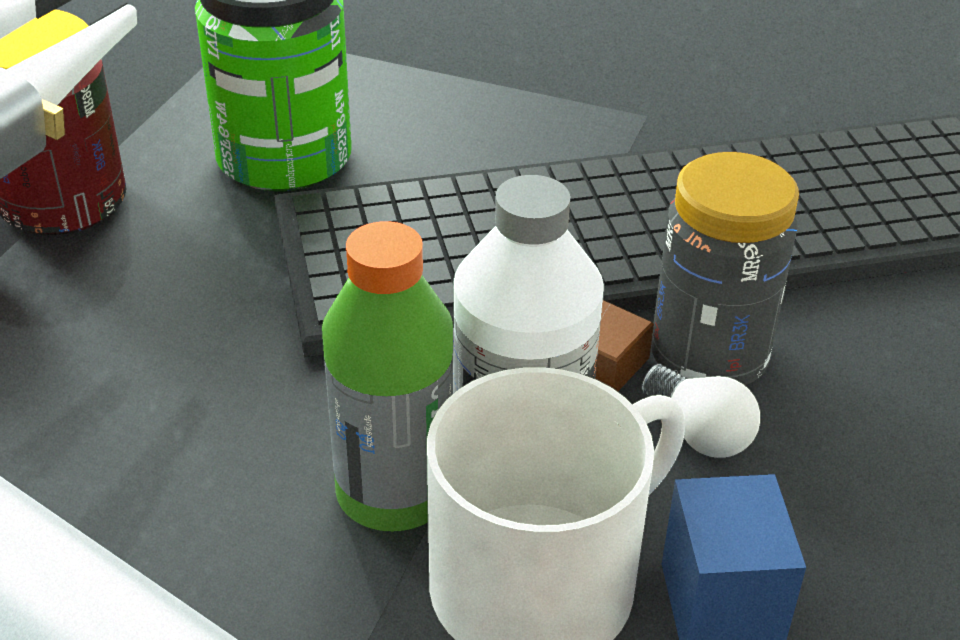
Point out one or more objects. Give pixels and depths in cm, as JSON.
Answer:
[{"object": "jar", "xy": [724, 267], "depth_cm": 60.8}, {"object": "block", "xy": [731, 559], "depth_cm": 51.5}]

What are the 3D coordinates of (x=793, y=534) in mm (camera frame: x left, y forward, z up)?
(-124, 525, -85)

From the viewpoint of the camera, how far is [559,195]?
53.5 centimetres

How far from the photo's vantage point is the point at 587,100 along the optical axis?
0.873 meters

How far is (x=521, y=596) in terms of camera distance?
50.9cm

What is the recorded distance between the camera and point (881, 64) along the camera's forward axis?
91.4cm

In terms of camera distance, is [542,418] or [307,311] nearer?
[542,418]

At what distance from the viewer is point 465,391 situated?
0.539m

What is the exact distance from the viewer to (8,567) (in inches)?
11.26

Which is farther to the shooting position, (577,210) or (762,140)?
(762,140)

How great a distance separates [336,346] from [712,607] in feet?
0.596

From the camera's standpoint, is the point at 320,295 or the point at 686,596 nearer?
the point at 686,596

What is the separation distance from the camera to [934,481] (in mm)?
621

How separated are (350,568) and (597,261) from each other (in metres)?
0.231

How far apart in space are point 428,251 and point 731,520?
257 millimetres

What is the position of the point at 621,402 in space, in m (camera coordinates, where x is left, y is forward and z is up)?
(-0.057, 0.535, -0.033)

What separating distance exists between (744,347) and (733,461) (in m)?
0.056

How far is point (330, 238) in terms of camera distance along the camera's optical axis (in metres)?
0.727
